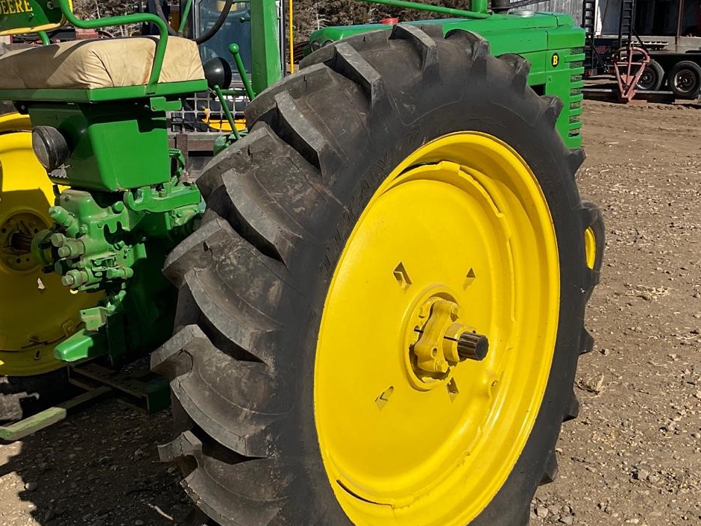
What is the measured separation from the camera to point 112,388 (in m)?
2.68

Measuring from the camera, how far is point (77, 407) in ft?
9.57

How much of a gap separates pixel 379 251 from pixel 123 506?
58.6 inches

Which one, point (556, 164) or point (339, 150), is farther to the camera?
point (556, 164)

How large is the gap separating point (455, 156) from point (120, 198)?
1068 millimetres

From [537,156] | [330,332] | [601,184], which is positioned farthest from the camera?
[601,184]

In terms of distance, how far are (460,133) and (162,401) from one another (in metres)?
1.14

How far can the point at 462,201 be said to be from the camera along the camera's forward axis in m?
2.40

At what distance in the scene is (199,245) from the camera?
170 centimetres

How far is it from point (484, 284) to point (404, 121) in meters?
0.76

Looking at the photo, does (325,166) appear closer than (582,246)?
Yes

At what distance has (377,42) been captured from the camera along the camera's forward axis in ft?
6.48

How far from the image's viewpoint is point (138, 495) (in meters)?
3.00

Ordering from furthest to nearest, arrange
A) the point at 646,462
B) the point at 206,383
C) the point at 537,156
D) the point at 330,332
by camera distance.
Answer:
the point at 646,462, the point at 537,156, the point at 330,332, the point at 206,383

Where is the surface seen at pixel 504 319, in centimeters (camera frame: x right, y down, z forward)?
(48, 18, 261)

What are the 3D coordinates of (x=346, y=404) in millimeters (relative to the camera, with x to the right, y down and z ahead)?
(-11, 353, 2086)

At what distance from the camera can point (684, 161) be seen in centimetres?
1021

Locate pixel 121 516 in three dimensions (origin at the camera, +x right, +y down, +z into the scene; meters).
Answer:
(-0.80, 0.88, 2.86)

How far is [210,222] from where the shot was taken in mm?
1721

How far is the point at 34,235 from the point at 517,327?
1.92 m

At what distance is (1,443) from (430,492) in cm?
196

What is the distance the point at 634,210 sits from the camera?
752 cm

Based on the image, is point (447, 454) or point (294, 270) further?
point (447, 454)
